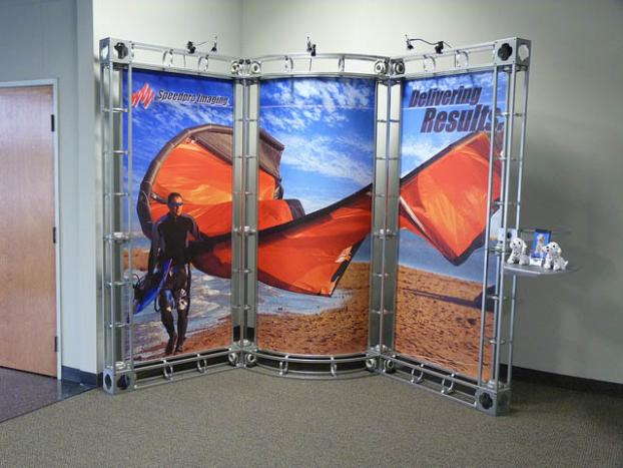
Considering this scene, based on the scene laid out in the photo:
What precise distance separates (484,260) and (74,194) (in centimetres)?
277

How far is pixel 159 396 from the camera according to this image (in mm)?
4484

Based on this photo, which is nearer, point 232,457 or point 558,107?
point 232,457

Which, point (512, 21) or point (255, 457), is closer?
point (255, 457)

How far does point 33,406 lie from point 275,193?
2119mm

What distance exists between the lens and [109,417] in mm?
4125

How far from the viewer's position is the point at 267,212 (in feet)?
16.1

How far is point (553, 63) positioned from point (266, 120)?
2.02 meters

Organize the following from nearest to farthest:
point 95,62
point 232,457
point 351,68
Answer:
point 232,457
point 95,62
point 351,68

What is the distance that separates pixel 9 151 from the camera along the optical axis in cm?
489

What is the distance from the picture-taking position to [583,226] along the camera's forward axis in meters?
4.64

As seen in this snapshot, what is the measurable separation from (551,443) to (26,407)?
10.5 feet

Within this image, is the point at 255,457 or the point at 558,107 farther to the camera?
the point at 558,107

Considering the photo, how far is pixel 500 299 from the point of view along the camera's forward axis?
4176mm

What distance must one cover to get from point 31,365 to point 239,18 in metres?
3.22

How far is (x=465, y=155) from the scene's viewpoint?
4.39 meters

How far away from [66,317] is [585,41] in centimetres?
402

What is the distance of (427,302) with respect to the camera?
4.73m

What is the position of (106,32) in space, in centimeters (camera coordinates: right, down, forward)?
(-135, -133, 446)

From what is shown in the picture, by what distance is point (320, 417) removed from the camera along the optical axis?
165 inches

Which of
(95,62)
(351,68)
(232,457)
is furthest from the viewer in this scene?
(351,68)

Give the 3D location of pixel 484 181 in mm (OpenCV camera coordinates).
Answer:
(1093, -329, 4289)

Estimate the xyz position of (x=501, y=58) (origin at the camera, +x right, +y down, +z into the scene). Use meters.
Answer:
(1.13, -1.04, 4.04)
